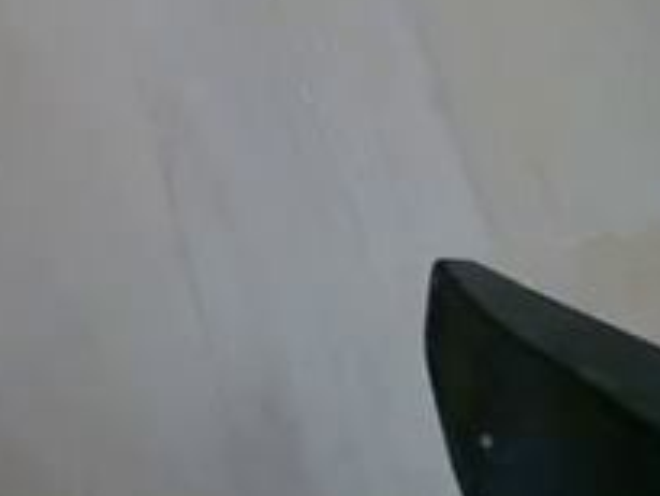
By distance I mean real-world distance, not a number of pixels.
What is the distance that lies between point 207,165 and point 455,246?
38 millimetres

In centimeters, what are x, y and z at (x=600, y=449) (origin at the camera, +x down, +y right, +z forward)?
(1.4, 1.9, 8.5)

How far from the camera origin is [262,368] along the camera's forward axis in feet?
0.484

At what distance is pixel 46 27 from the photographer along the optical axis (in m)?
0.152

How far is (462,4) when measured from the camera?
171 millimetres

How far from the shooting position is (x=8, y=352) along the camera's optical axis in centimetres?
13.8

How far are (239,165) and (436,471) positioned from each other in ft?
0.163

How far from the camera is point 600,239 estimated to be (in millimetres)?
166

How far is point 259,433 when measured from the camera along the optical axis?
0.476 feet

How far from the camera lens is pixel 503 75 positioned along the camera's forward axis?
0.169 m

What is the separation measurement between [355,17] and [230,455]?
0.229ft

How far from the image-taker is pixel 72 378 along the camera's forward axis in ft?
0.459

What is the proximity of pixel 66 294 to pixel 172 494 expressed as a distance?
0.099ft

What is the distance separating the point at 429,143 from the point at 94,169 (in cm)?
5.0

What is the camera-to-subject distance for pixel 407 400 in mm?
152

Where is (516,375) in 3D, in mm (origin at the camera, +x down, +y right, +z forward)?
(10, 15, 94)

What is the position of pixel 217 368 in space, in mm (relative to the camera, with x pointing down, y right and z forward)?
(17, -16, 146)

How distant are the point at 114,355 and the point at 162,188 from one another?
25mm
